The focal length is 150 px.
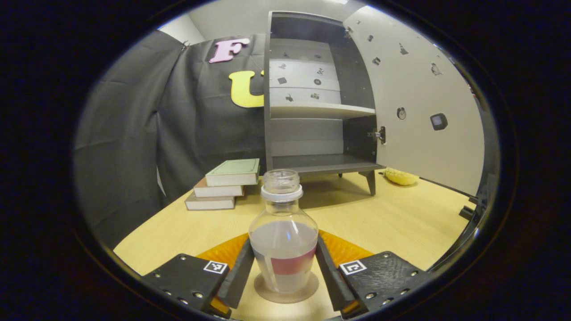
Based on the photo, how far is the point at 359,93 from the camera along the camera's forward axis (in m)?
0.466

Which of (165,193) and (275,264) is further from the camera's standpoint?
(165,193)

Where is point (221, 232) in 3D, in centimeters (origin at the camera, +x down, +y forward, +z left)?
(18.4, 27.7, 15.0)

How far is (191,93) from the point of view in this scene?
677 millimetres

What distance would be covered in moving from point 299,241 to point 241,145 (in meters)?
0.768

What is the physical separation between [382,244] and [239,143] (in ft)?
2.711

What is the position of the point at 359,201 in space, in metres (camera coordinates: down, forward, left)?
(0.153, 0.443, -0.264)

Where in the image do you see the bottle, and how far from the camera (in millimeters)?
(283, 236), 97 millimeters

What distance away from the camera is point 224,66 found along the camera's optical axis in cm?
69.6

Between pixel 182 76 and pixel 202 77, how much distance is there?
19.0cm

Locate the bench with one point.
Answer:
[402, 228]

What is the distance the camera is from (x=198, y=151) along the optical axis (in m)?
0.753

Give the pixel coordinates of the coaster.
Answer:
(286, 292)

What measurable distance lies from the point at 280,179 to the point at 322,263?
0.087m

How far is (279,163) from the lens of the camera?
49.4 cm

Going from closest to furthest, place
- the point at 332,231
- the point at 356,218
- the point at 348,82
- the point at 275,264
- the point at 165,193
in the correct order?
the point at 275,264, the point at 332,231, the point at 356,218, the point at 348,82, the point at 165,193

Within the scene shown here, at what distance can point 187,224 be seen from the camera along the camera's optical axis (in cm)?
28.6

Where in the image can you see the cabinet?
(312, 89)

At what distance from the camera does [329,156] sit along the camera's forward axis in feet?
1.974

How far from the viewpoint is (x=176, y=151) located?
2.323 ft

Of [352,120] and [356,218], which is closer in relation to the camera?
[356,218]
